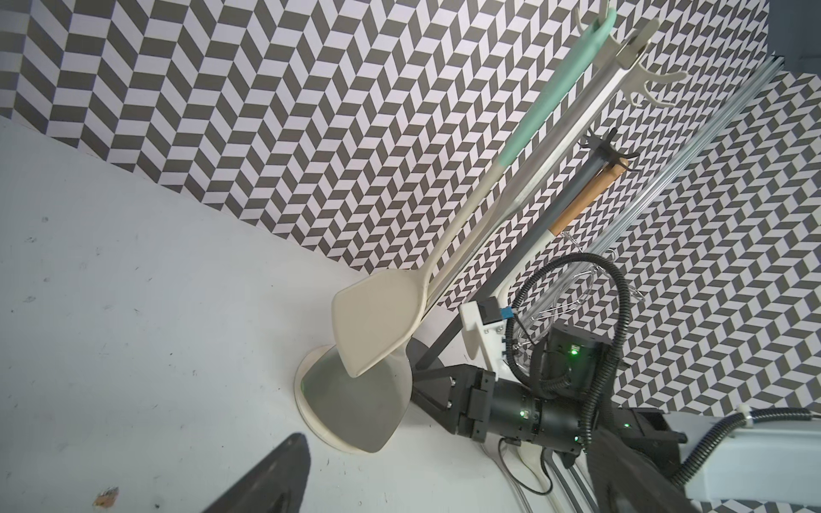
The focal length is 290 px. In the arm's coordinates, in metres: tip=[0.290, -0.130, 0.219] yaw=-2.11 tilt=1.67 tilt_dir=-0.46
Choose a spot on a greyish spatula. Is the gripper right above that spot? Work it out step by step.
Greyish spatula: at (352, 400)
Where the gripper would land: below the picture
Offset right in the picture ≈ 0.011 m
Offset up in the picture ≈ 0.159 m
Picture right, in the arm's axes = (cos(yaw), sin(yaw)) = (cos(-2.11), sin(-2.11)) = (-0.513, -0.858)
Picture up, in the arm's axes = (-sin(yaw), cos(yaw)) = (0.858, -0.513)
Move = offset right × picture right + offset up × picture up = 0.011 × (-0.513, -0.858) + 0.159 × (0.858, -0.513) = (0.131, -0.091) m
Goal = tip + move = (0.290, -0.130) + (0.131, -0.091) = (0.421, -0.221) m
Distance to move = √(0.131² + (-0.091)²) = 0.160 m
Lined up (within 0.02 m)? 0.160 ≥ 0.02, so no
